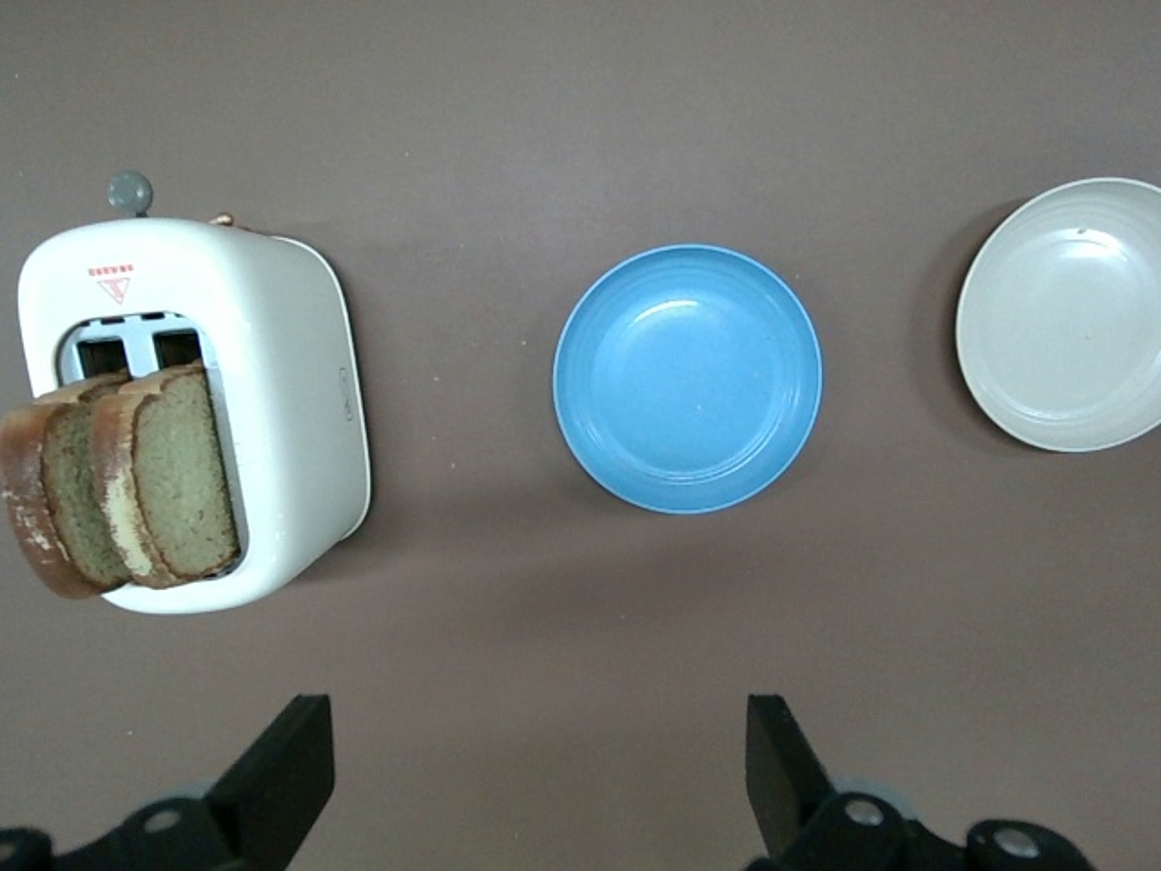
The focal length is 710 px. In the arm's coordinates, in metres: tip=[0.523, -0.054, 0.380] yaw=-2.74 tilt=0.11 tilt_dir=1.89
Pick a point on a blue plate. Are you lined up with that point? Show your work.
Blue plate: pixel (686, 376)
Where the gripper would land: (577, 427)
Offset right in the picture ≈ 0.083 m
Offset up in the picture ≈ 0.037 m
Picture right, in the arm's axes = (cos(yaw), sin(yaw)) = (cos(-2.74), sin(-2.74)) = (-0.920, -0.391)
Picture up, in the arm's axes = (-sin(yaw), cos(yaw)) = (0.391, -0.920)
Move = offset right × picture right + offset up × picture up = 0.083 × (-0.920, -0.391) + 0.037 × (0.391, -0.920) = (-0.062, -0.066) m
Target = tip + move = (0.523, -0.054) + (-0.062, -0.066) = (0.461, -0.120) m
Distance to move = √((-0.062)² + (-0.066)²) = 0.091 m
Lined up (within 0.02 m)? 0.091 ≥ 0.02, so no
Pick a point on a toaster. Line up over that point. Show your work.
Toaster: pixel (142, 294)
Where the gripper would land: (577, 427)
Offset right in the picture ≈ -0.226 m
Offset up in the picture ≈ 0.102 m
Picture right, in the arm's axes = (cos(yaw), sin(yaw)) = (cos(-2.74), sin(-2.74)) = (-0.920, -0.391)
Picture up, in the arm's axes = (-sin(yaw), cos(yaw)) = (0.391, -0.920)
Move = offset right × picture right + offset up × picture up = -0.226 × (-0.920, -0.391) + 0.102 × (0.391, -0.920) = (0.248, -0.005) m
Target = tip + move = (0.523, -0.054) + (0.248, -0.005) = (0.771, -0.059) m
Distance to move = √(0.248² + (-0.005)²) = 0.248 m
Lined up already (within 0.02 m)? 0.248 ≥ 0.02, so no
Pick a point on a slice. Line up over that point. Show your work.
Slice: pixel (55, 512)
Where the gripper would land: (577, 427)
Offset right in the picture ≈ -0.237 m
Offset up in the picture ≈ 0.003 m
Picture right, in the arm's axes = (cos(yaw), sin(yaw)) = (cos(-2.74), sin(-2.74)) = (-0.920, -0.391)
Picture up, in the arm's axes = (-sin(yaw), cos(yaw)) = (0.391, -0.920)
Move = offset right × picture right + offset up × picture up = -0.237 × (-0.920, -0.391) + 0.003 × (0.391, -0.920) = (0.219, 0.090) m
Target = tip + move = (0.523, -0.054) + (0.219, 0.090) = (0.742, 0.036) m
Distance to move = √(0.219² + 0.090²) = 0.237 m
Lined up already (within 0.02 m)? 0.237 ≥ 0.02, so no
